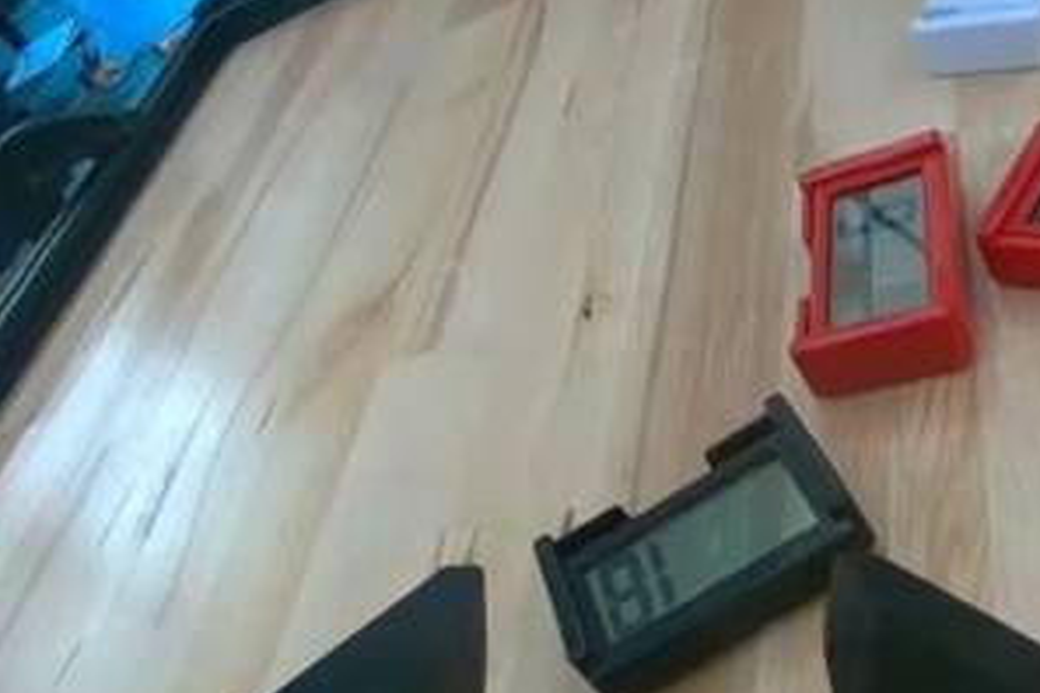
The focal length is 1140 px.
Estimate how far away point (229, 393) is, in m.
0.39
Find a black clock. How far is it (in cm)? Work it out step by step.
Location: (702, 547)
Edges: (563, 638), (834, 471)
Apparent span = √((834 − 563)² + (638 − 471)²) = 318 px
Actual span ≈ 6.1 cm
Distance from the camera = focal length × actual span / apparent span = 1140 × 6.1 / 318 = 21.9 cm
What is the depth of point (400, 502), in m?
0.30
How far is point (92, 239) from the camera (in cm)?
55.4
